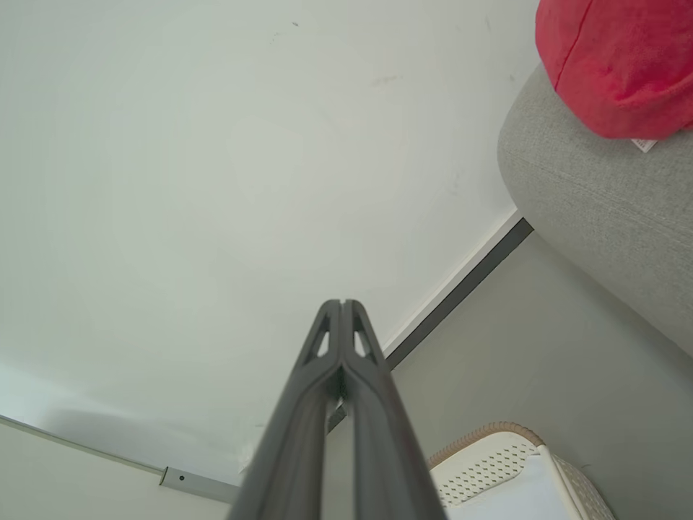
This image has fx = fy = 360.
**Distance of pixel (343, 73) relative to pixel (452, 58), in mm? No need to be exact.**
178 millimetres

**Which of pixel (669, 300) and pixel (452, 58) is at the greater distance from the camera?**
pixel (452, 58)

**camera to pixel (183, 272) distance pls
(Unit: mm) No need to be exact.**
745 millimetres

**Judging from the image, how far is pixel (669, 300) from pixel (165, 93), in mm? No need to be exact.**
690 millimetres

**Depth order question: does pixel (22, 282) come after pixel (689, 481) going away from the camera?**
yes

